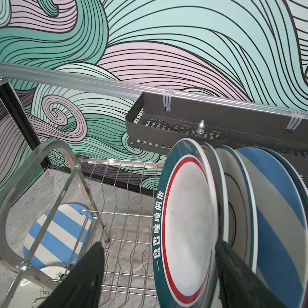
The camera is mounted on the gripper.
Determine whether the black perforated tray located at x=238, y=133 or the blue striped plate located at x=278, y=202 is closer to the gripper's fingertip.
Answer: the blue striped plate
